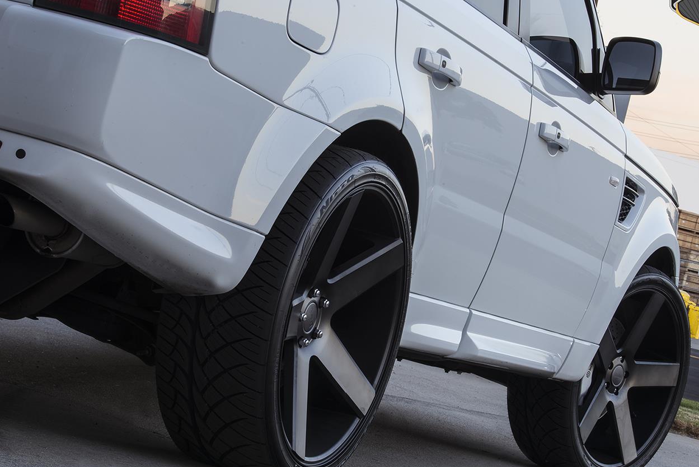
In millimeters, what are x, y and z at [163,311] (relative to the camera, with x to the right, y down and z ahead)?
(-439, 183, 2257)

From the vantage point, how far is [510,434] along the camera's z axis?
5081 mm

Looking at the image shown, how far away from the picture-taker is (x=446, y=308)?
3.00m

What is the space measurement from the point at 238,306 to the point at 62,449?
59cm

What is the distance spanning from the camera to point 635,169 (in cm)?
406

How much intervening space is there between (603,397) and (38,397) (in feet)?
7.91

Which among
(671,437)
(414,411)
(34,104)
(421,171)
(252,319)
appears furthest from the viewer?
(671,437)

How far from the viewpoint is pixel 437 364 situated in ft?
11.7

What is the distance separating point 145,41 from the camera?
6.05 ft

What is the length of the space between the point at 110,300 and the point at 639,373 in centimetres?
271

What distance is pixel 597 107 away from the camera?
12.6 ft

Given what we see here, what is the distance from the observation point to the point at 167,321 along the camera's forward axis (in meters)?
2.25

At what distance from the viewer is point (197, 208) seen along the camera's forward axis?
6.46ft

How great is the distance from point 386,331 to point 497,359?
74 cm

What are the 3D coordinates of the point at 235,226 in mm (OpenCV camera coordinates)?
(-243, -15, 2046)

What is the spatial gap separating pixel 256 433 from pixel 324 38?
0.93m

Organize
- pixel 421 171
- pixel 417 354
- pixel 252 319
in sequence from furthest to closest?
pixel 417 354
pixel 421 171
pixel 252 319

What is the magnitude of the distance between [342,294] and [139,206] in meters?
0.78

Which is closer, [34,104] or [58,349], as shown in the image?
[34,104]

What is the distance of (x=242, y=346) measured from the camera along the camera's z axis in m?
2.20

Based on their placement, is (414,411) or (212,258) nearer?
(212,258)

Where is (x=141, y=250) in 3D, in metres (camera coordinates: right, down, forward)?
(-0.42, 0.03, 1.93)

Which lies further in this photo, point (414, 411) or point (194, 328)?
point (414, 411)
